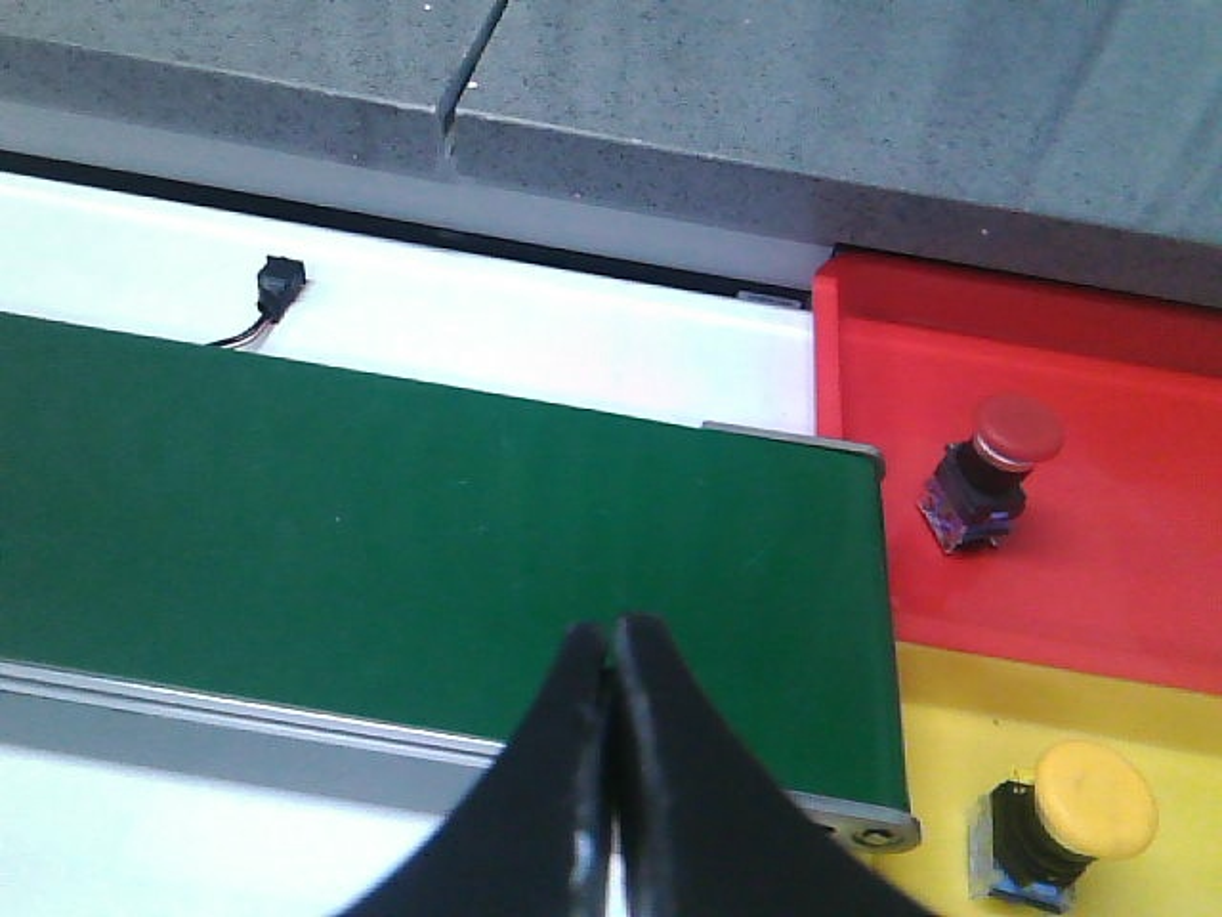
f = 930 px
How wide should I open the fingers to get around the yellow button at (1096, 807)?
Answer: 0.036 m
